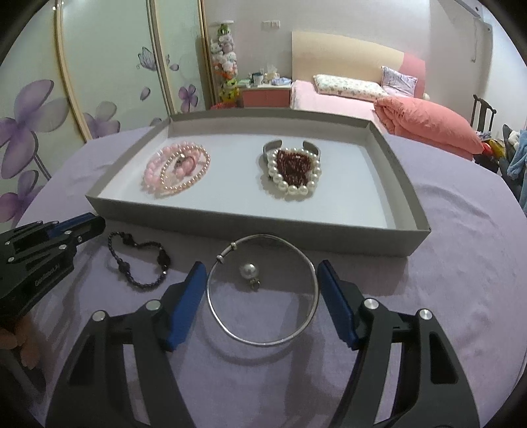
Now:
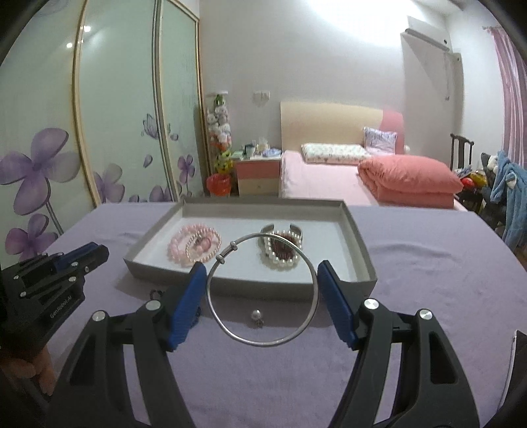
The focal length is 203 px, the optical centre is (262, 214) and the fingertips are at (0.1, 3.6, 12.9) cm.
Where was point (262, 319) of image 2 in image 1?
[258, 279]
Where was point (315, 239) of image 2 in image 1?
[336, 162]
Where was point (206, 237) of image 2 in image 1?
[190, 156]
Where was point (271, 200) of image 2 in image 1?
[279, 112]
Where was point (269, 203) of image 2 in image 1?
[276, 116]
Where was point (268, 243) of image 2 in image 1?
[273, 162]
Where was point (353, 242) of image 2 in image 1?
[387, 173]
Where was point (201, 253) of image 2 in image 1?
[182, 177]
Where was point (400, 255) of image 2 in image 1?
[440, 201]
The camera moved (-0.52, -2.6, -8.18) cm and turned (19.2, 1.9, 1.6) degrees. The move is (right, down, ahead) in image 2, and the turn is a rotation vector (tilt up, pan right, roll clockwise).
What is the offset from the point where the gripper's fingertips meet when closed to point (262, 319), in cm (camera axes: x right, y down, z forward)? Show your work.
Same point in image 1: (258, 279)
Lens distortion: too large to triangulate
Depth by eye: about 19.4 cm
Right of the camera: about 0.0 cm
Down from the camera: about 11.1 cm
Offset = (right, down, depth) - fingertips = (0.0, 11.1, 19.4) - (0.1, 3.6, 12.9) = (-0.1, 7.5, 6.5) cm
Would the fingertips close on that exact spot? no
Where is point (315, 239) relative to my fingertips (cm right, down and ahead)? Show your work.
Same point in image 1: (336, 162)
Lens distortion: too large to triangulate
Depth by eye: about 31.6 cm
Right of the camera: about 8.4 cm
Down from the camera: about 4.0 cm
Offset = (right, down, depth) - fingertips = (8.4, 4.0, 31.6) - (0.1, 3.6, 12.9) = (8.3, 0.4, 18.7) cm
Would the fingertips close on that exact spot? no
